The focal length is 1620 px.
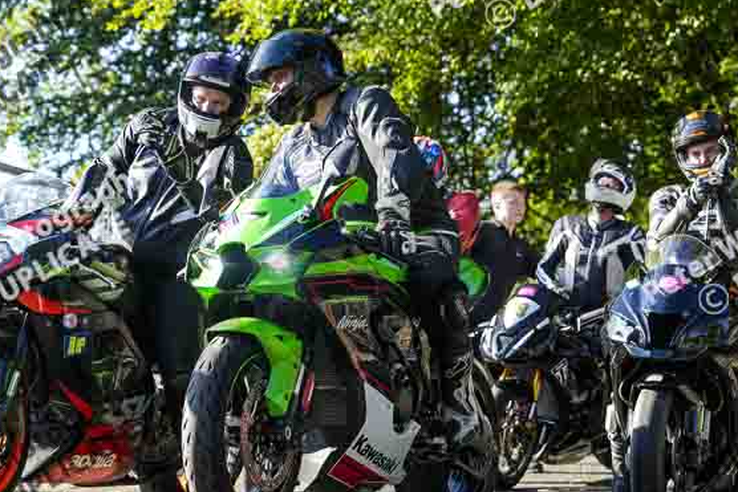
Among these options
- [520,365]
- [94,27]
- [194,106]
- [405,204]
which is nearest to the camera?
[405,204]

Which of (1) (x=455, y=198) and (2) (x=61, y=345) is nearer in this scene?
(2) (x=61, y=345)

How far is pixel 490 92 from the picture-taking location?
22.9 m

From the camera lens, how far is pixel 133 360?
24.1 ft

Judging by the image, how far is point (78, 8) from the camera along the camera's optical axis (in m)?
29.3

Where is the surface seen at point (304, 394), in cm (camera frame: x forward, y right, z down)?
(616, -24, 56)

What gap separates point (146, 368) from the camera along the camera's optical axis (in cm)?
742

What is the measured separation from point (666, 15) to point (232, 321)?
1364 centimetres

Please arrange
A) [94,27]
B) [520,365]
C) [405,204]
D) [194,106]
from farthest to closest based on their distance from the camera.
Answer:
[94,27]
[520,365]
[194,106]
[405,204]

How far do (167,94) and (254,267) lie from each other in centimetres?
2291

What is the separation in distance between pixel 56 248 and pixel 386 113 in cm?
157

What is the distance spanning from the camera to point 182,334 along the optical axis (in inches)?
292

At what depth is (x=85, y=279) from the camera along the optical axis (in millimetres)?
7187

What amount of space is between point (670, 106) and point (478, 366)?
15068mm

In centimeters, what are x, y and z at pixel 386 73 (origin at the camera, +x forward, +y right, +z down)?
(2204, 24, -234)

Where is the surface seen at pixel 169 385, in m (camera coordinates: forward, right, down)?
(7.41, -0.91, 0.64)

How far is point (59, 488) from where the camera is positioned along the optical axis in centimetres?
1131

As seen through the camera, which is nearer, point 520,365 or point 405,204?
point 405,204

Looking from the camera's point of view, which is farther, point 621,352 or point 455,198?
point 455,198

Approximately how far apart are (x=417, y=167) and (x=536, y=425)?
4290mm

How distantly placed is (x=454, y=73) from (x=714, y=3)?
5.29m

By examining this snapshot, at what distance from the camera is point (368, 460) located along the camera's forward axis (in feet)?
21.0

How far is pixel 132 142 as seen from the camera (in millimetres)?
8057
